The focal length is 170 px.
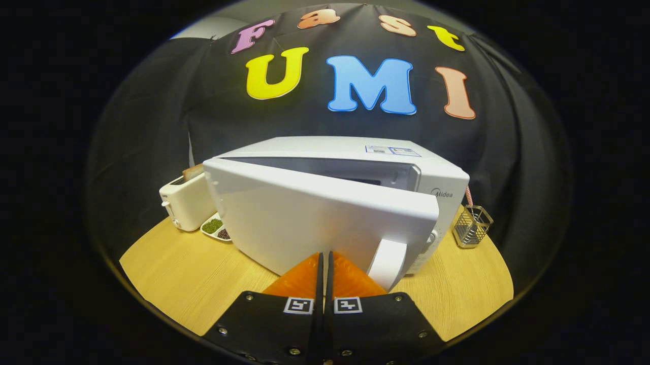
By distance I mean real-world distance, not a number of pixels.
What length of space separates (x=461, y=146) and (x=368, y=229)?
0.682 metres

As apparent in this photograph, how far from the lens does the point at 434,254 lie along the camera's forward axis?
31.9 cm

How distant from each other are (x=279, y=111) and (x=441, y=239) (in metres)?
0.718

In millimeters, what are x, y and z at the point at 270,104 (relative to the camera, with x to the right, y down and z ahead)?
(-252, -417, 593)

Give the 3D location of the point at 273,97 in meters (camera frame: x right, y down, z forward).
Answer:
(-0.236, -0.447, 0.579)

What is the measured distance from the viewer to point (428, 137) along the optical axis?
536 mm

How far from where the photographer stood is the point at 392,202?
0.107 m

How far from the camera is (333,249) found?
14.7cm

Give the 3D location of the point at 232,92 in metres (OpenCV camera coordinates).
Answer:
(-0.482, -0.554, 0.581)

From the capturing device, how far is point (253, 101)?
0.596 m

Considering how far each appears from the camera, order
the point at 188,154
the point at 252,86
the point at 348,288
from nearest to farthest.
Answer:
1. the point at 348,288
2. the point at 252,86
3. the point at 188,154

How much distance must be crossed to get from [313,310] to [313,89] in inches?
28.05

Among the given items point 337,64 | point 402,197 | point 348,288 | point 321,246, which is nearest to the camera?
point 348,288

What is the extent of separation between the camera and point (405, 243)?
0.113 meters

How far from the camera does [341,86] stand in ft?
1.709

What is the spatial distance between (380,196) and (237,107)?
827mm

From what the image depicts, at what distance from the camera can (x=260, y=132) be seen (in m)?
0.653

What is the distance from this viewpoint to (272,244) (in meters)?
0.201

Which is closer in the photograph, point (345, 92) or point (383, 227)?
point (383, 227)

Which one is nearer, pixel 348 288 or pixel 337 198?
pixel 348 288

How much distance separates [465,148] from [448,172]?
57.4 centimetres

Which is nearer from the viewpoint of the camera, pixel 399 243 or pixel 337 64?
pixel 399 243

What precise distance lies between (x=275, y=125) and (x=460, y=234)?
2.627ft
